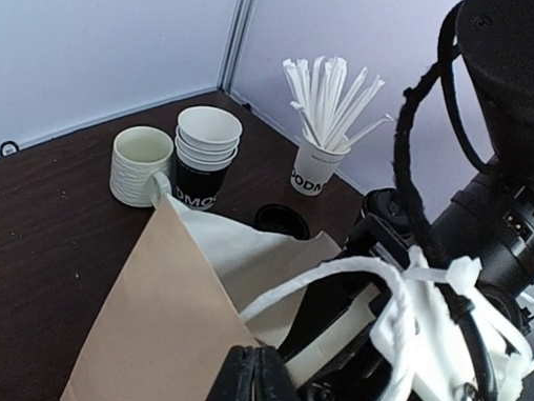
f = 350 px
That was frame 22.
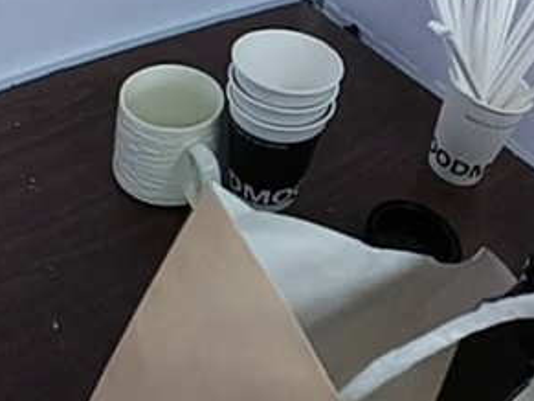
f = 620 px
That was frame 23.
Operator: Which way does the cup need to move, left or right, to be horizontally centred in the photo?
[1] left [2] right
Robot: [2]
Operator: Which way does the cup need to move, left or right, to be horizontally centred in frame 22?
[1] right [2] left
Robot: [1]
